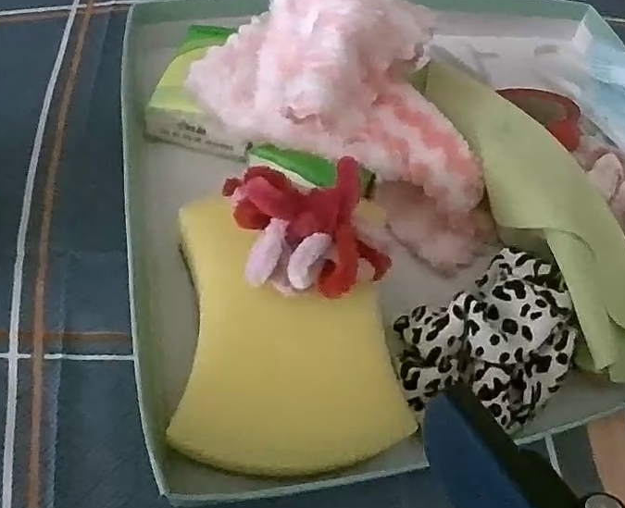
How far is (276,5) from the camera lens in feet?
0.700

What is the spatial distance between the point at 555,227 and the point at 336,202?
0.085 meters

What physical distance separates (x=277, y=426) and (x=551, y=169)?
0.144 m

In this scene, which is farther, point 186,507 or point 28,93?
point 28,93

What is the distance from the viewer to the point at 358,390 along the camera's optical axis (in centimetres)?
17.2

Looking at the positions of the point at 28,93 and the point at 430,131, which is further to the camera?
the point at 28,93

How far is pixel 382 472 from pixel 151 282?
0.359ft

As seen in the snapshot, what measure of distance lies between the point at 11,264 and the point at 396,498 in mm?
173

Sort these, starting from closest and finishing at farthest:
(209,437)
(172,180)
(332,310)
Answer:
1. (209,437)
2. (332,310)
3. (172,180)

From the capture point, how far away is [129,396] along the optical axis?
0.190 m

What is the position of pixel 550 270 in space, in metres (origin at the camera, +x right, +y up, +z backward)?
(0.087, -0.007, -0.195)

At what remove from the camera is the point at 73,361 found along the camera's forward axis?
0.192 metres

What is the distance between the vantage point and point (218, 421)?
0.534 ft

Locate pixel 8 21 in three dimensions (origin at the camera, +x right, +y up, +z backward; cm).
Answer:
(-17.5, 13.9, -28.3)

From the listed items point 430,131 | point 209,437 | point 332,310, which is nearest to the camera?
point 209,437

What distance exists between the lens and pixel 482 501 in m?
0.089

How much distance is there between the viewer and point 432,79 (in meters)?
0.247

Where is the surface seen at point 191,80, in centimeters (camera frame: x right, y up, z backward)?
(-4.8, 7.0, -22.0)

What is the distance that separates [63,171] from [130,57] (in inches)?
2.40

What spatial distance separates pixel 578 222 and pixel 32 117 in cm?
24.6

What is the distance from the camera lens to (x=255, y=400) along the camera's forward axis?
167mm

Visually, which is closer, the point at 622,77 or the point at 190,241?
the point at 190,241

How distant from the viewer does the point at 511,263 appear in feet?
0.665
